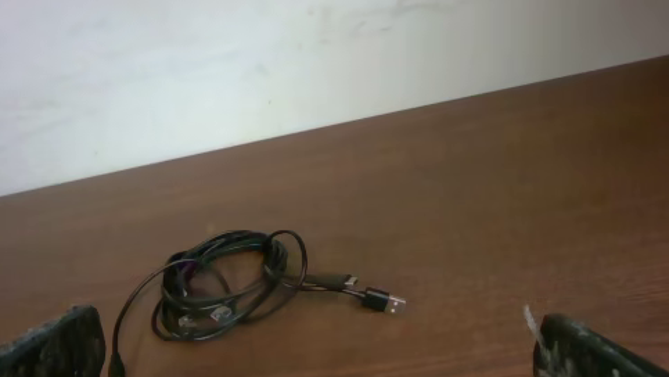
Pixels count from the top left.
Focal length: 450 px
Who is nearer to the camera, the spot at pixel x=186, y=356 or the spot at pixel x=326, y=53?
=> spot at pixel x=186, y=356
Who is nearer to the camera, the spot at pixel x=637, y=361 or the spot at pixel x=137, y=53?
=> spot at pixel x=637, y=361
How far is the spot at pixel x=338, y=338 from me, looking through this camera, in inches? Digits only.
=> 12.5
